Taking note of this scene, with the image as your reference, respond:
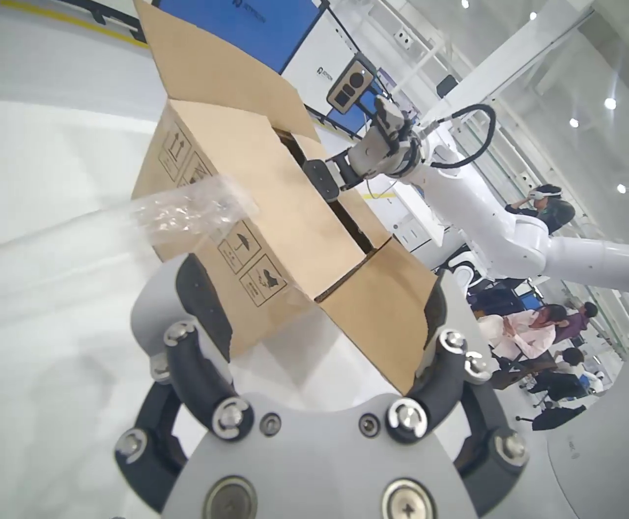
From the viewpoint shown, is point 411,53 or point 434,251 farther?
point 411,53

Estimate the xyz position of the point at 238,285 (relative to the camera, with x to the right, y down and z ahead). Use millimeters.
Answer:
(-80, 25, 225)

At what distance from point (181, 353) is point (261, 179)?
0.20 m

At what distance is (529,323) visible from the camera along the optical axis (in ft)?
6.80

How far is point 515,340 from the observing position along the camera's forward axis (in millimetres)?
2039

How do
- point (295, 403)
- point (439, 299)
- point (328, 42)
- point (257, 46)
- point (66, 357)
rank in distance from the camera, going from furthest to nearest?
point (328, 42) > point (257, 46) > point (295, 403) > point (66, 357) > point (439, 299)

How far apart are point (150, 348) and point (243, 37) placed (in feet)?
9.95

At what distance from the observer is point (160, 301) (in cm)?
7.7

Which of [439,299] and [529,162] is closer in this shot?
[439,299]

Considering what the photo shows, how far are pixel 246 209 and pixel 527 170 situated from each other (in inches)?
306.88

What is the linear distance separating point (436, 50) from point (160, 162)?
7418 millimetres

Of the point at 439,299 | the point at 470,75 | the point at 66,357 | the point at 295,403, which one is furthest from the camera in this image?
the point at 470,75

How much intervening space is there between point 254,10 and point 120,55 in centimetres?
127.7

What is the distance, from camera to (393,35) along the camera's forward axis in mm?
5037

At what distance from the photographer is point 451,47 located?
200.89 inches

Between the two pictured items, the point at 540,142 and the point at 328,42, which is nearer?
the point at 328,42

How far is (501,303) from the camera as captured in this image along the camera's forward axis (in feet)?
9.56

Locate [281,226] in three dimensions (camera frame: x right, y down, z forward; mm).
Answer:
(-37, -30, 217)

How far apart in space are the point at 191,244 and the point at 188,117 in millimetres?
122

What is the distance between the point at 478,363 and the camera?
3.01 inches

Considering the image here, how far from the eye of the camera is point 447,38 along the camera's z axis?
5.07 metres

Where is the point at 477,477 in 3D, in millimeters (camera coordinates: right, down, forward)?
(38, 54, 53)

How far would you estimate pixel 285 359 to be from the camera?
1.093 feet
